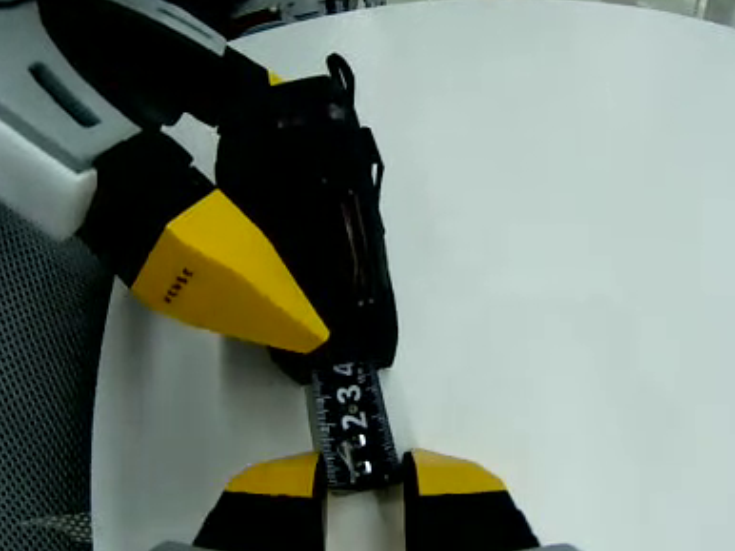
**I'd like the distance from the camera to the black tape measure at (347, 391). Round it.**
~13 centimetres.

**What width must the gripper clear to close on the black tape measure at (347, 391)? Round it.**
~2 centimetres.

